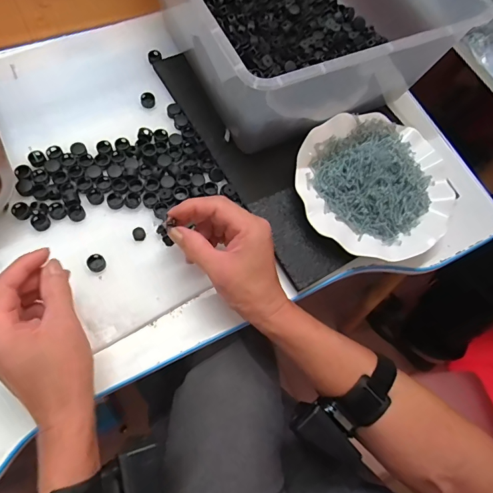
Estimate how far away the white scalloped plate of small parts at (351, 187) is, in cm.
45.2
